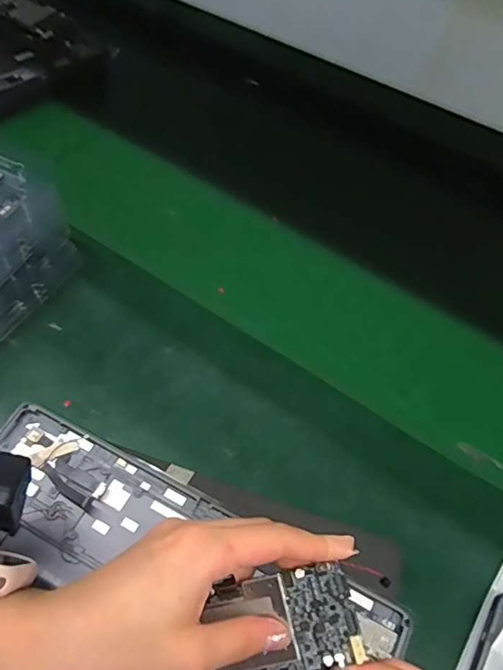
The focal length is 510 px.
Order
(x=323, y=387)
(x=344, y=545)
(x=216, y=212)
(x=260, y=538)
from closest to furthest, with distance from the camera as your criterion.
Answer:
(x=260, y=538) < (x=344, y=545) < (x=323, y=387) < (x=216, y=212)

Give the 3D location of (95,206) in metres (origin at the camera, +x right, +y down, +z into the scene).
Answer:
(-0.132, -0.106, 0.434)

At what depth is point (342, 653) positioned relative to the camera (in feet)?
0.732

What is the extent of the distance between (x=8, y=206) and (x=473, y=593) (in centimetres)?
40.2

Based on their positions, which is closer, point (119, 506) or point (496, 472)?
point (119, 506)

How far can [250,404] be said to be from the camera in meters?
0.358

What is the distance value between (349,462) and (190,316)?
157 mm

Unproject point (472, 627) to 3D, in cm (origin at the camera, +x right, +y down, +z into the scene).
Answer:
(13.2, 17.6, 30.0)

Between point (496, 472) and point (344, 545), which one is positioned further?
point (496, 472)

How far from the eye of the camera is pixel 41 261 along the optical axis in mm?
386

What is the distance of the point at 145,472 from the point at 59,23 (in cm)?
56.4

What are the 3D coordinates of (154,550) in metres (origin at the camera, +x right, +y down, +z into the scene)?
(-0.040, 0.088, 0.198)

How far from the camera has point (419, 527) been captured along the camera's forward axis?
1.081 feet

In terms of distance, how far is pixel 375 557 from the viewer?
0.294 meters

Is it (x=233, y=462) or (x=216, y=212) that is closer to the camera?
(x=233, y=462)

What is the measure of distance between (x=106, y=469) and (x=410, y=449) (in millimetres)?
204

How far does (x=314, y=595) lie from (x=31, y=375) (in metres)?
0.242

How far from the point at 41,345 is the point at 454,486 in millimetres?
305

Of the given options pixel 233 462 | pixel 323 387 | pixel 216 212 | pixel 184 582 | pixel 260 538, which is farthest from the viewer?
pixel 216 212

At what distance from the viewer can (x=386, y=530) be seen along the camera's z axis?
0.327 m

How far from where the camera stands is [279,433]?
0.350 meters

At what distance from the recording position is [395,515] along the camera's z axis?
332 millimetres

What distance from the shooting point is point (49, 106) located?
57.2cm
